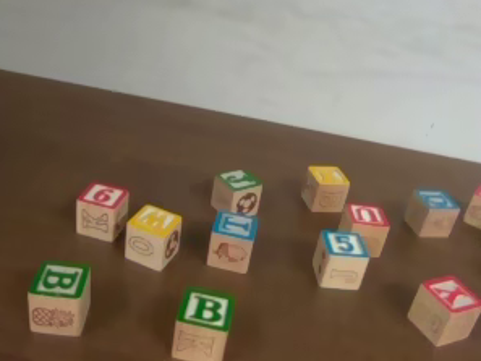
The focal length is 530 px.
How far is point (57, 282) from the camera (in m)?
0.303
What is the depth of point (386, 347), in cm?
33.4
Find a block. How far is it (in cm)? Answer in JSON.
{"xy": [447, 306], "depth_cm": 33.1}
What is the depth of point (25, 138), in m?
0.511
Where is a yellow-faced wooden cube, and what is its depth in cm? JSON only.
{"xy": [156, 225], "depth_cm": 36.5}
